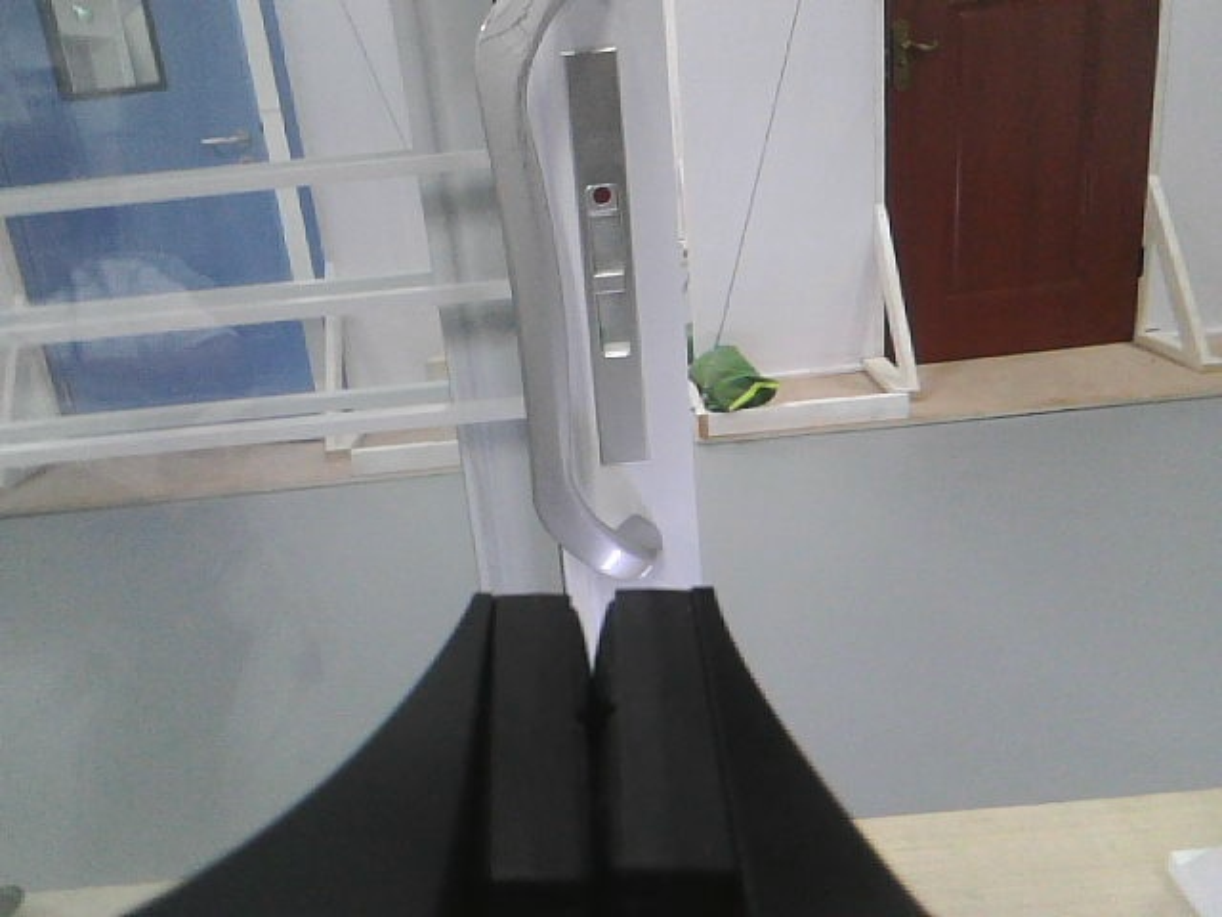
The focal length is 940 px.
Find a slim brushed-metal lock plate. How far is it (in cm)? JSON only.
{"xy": [596, 119], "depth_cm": 49.0}
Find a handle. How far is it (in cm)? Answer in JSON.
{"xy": [621, 553], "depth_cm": 52.7}
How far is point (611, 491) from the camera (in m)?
0.530
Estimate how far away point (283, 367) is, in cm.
53.7
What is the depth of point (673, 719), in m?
0.089
